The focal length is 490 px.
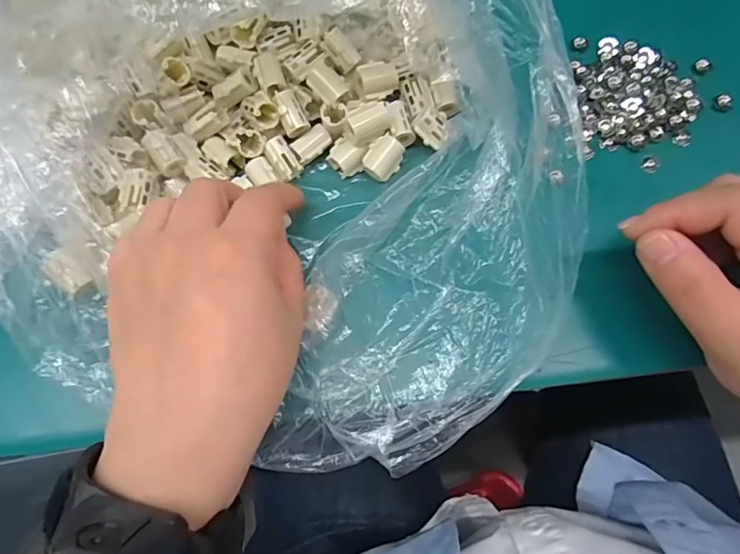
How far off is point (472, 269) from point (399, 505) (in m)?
0.282

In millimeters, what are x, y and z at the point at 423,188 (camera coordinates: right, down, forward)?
(29, -47, 264)

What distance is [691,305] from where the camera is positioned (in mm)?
198

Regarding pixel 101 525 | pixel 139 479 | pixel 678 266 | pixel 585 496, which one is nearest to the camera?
pixel 101 525

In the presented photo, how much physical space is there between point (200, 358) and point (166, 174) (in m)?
0.120

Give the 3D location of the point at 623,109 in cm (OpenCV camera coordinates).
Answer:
(14.0, -9.3, 27.3)

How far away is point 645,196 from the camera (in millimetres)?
265

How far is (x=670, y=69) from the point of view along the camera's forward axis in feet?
0.918

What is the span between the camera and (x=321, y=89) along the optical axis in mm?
265

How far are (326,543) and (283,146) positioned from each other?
317mm

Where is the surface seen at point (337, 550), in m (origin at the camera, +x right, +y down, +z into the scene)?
(-0.026, 0.221, 0.400)

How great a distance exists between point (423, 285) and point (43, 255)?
0.582ft

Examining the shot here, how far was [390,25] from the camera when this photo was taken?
11.26 inches

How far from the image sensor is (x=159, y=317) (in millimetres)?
188

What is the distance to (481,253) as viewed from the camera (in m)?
0.246

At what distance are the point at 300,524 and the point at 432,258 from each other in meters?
0.287

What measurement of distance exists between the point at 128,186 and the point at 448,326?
17.5 centimetres

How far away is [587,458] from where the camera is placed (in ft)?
1.412

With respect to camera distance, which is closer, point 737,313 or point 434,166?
point 737,313

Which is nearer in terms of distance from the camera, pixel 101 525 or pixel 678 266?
pixel 101 525

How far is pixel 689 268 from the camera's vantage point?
0.648 ft

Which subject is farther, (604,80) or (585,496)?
(585,496)

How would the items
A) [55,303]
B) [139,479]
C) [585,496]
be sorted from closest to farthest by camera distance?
[139,479] → [55,303] → [585,496]
